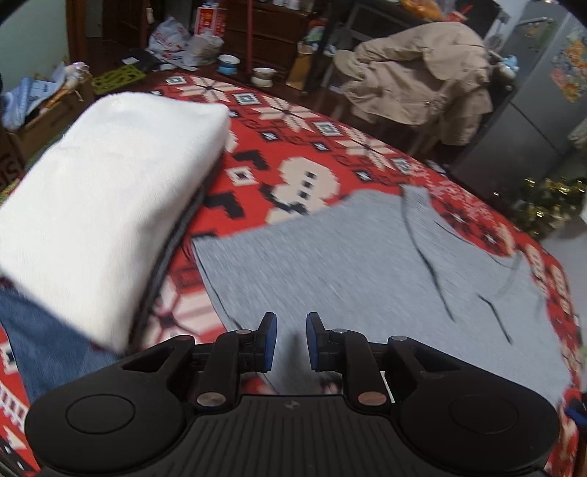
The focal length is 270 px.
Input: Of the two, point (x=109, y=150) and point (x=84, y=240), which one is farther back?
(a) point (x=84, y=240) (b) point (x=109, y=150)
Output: (b)
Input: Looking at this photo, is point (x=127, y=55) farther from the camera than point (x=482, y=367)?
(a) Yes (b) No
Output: (a)
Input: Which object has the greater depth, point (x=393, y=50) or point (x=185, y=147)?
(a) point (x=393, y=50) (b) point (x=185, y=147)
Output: (a)
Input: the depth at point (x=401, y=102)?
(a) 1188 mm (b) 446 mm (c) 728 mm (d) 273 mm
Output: (c)
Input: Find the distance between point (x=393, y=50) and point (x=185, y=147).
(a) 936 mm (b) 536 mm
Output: (a)
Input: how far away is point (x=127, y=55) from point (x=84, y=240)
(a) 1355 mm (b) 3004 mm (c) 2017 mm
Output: (c)
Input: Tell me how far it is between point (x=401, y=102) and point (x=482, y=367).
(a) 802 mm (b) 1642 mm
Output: (a)
